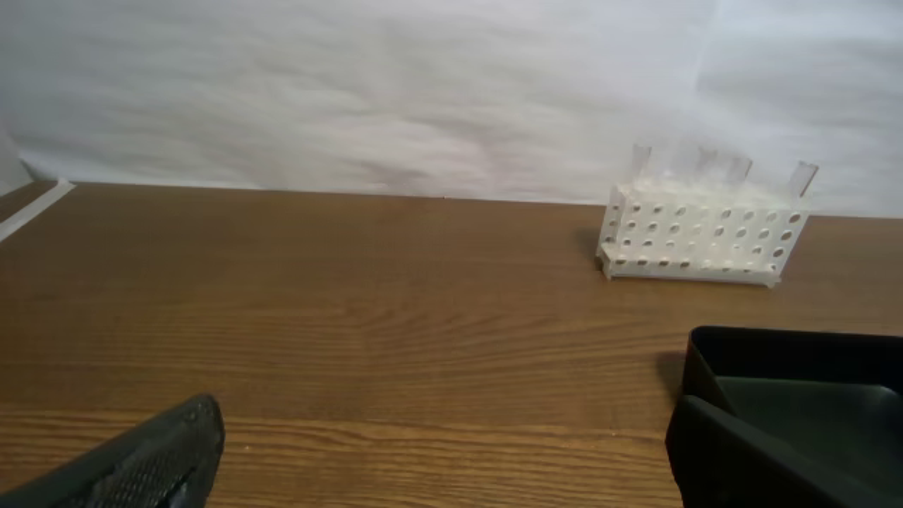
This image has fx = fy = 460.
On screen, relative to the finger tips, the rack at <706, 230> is higher.
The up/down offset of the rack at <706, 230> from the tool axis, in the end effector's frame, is 4 inches down.
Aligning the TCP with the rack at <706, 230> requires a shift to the right.
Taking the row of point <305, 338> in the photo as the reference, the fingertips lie below it.
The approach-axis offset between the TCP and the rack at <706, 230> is 13 inches.
